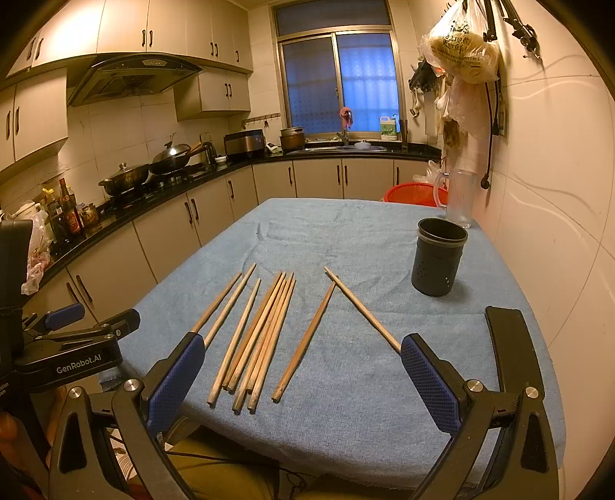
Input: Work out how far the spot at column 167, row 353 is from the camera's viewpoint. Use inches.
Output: 10.6
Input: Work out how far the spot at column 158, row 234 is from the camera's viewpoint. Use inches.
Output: 40.0
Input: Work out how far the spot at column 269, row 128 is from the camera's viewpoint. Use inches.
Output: 80.8
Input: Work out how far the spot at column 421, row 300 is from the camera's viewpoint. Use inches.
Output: 12.7
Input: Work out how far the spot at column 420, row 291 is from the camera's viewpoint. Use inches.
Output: 13.3
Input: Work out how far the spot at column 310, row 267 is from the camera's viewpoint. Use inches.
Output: 16.8
